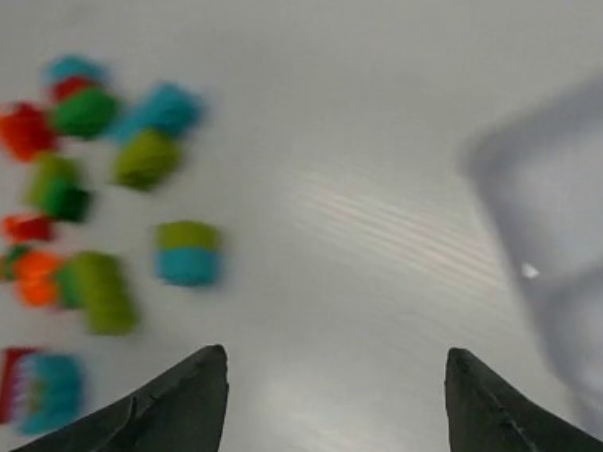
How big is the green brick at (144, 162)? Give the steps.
Physical span ≈ 4.9 cm
Opposite edges: (123, 184), (169, 138)
Apparent span = √((169 − 123)² + (184 − 138)²) = 65 px
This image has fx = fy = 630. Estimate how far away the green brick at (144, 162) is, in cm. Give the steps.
Distance = focal length × physical span / apparent span = 630 × 4.9 / 65 = 47.5 cm
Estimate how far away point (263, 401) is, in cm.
42.3
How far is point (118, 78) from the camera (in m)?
0.515
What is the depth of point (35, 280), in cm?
49.9
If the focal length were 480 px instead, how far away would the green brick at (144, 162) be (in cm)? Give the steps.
Distance = focal length × physical span / apparent span = 480 × 4.9 / 65 = 36.2 cm
